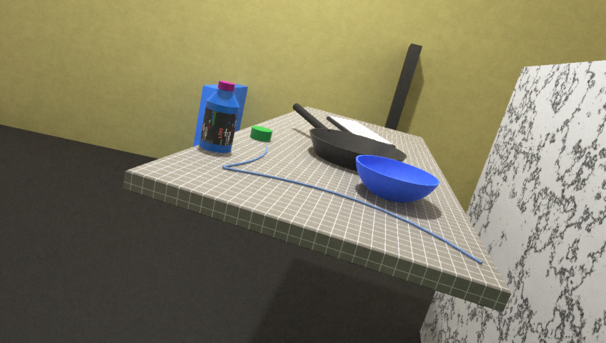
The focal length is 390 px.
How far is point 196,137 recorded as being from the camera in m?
2.752

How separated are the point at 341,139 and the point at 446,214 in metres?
0.396

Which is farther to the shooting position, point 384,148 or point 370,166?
point 384,148

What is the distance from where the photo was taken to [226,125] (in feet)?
2.358

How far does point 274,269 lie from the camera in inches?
84.12

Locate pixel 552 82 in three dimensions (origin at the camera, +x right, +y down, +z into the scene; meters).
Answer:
(0.793, -0.283, 1.227)

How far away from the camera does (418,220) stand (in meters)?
0.637

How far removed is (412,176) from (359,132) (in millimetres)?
520

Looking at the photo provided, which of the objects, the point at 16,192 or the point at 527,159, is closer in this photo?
the point at 527,159

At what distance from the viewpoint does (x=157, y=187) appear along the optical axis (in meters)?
0.539

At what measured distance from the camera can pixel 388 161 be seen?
79.2 centimetres

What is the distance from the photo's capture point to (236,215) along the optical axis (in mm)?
523

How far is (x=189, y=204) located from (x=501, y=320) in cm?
99.4

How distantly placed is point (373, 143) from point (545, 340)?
1.966 feet

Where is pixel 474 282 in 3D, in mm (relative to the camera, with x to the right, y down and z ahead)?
(210, 137, 475)

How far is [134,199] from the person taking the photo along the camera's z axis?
253.2 cm

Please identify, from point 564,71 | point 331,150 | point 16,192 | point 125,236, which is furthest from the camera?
point 16,192
